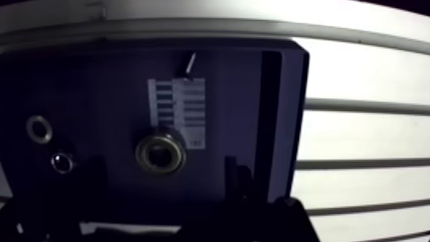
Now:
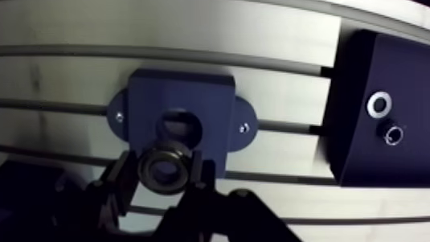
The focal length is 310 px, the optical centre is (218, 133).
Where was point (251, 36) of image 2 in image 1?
out of view
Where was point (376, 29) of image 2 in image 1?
[18, 47]
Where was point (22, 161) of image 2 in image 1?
out of view
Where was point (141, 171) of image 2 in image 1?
out of view
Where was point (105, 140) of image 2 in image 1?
out of view
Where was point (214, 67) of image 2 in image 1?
out of view
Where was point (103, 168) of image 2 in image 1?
out of view
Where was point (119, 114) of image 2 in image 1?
out of view
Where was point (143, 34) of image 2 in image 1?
out of view
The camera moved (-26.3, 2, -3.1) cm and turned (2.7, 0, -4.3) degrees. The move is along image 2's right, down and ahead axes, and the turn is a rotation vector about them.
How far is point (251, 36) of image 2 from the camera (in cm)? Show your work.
Same point in image 1: out of view, so can't triangulate
Depth: about 21.6 cm
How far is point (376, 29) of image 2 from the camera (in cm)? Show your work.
Same point in image 1: (18, 47)
Lens distortion: too large to triangulate
Depth: about 21.3 cm
